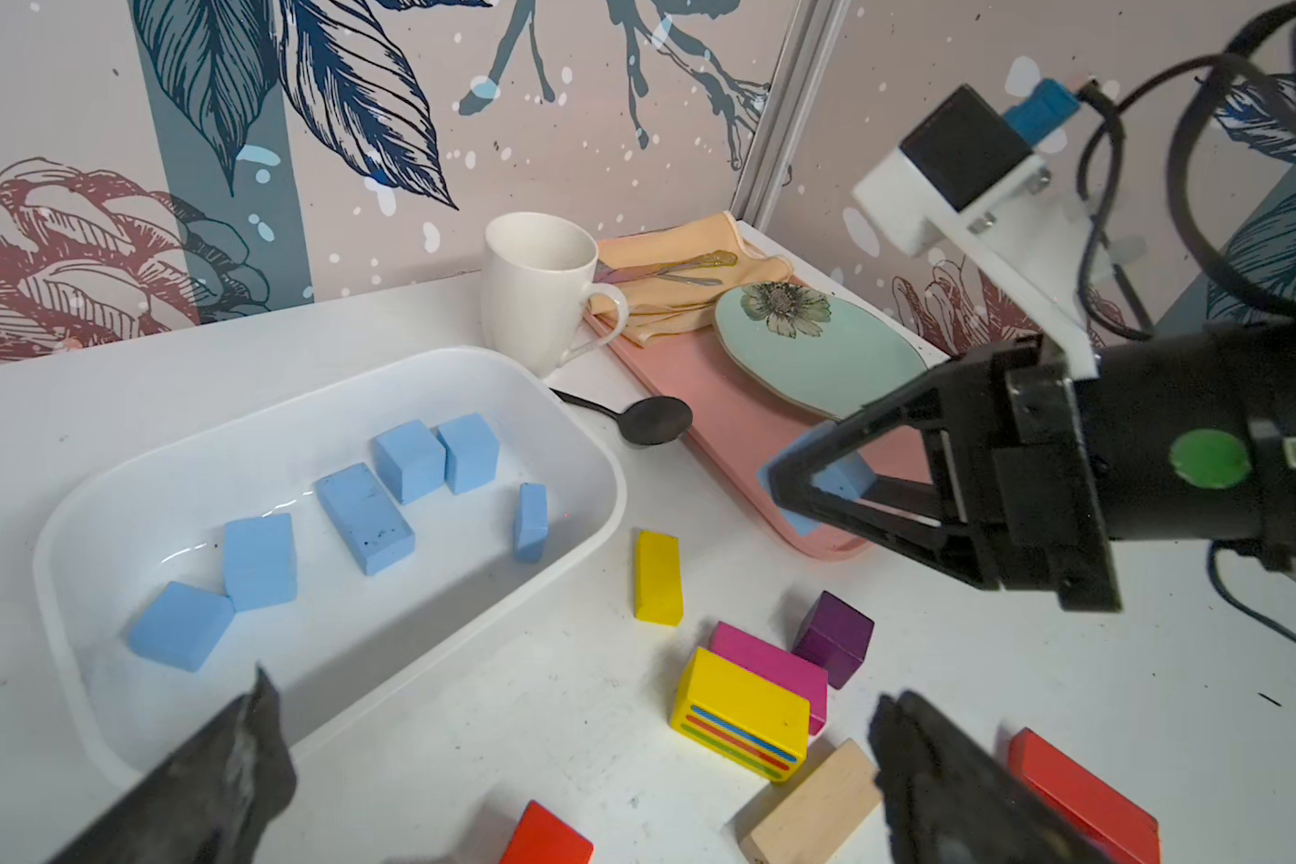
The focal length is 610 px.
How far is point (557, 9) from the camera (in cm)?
54.2
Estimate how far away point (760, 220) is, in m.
0.836
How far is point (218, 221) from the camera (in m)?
0.462
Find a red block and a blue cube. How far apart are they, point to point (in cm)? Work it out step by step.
Red block: pixel (1107, 818), depth ≈ 29.2 cm
Blue cube: pixel (185, 621), depth ≈ 28.2 cm
Difference across the image ≈ 44.3 cm
Depth difference = 29.2 - 28.2 = 1.0 cm
Distance = √(difference across the image² + depth difference²) = √(44.3² + 1.0²) = 44.3 cm
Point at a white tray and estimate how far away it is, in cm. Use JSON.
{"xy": [342, 647], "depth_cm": 30.2}
